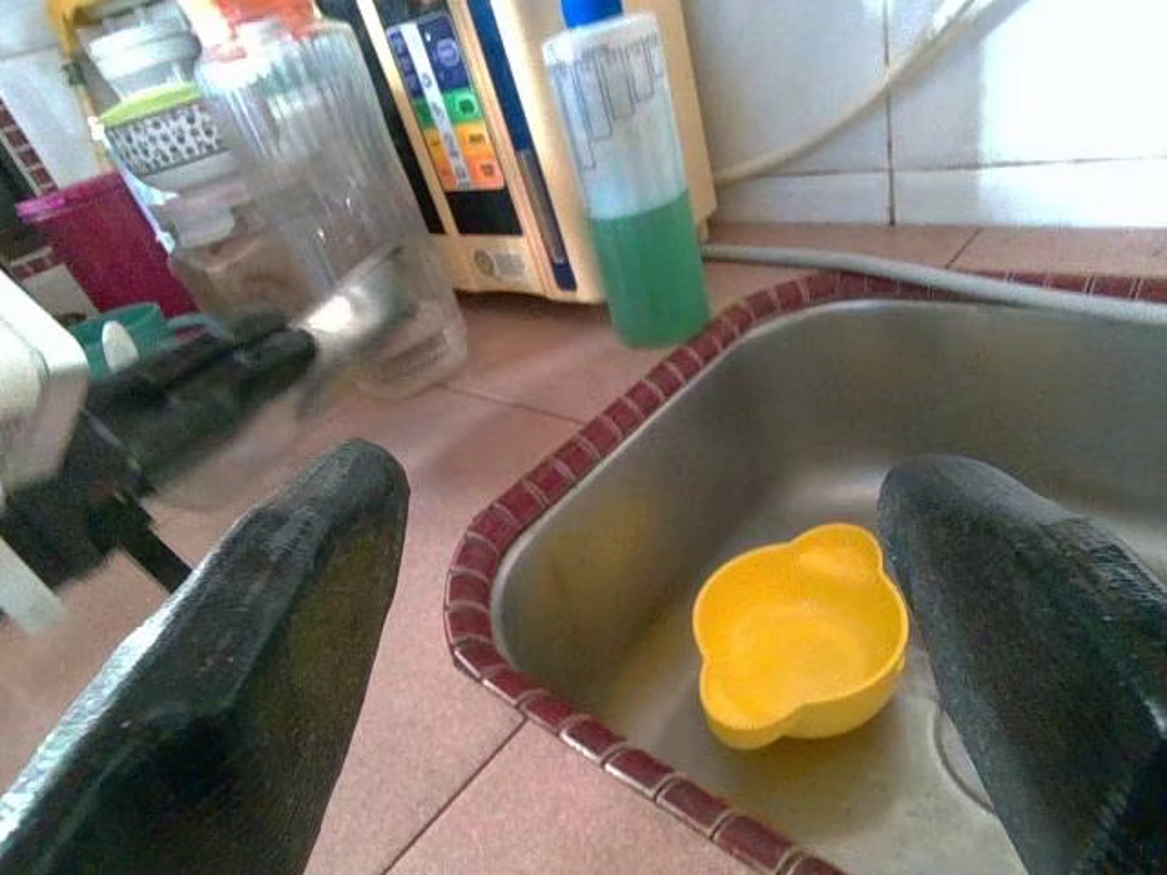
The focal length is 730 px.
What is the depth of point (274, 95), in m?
0.384
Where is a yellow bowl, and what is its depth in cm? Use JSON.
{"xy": [801, 633], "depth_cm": 40.1}
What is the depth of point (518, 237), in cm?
46.3
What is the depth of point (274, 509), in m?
0.076
